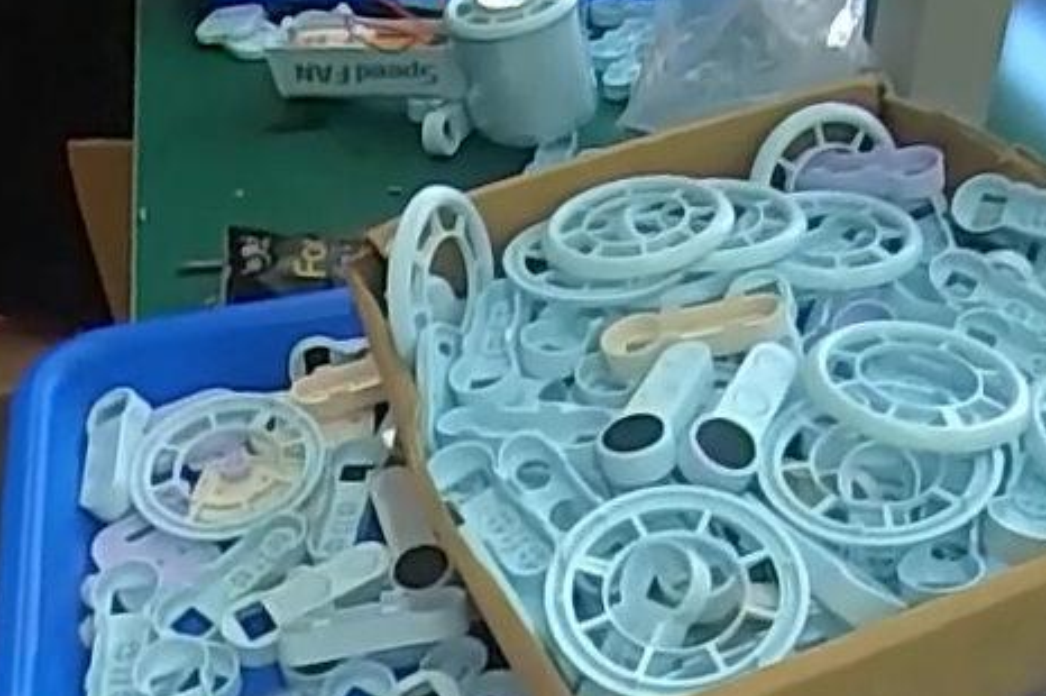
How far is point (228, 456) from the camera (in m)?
0.398
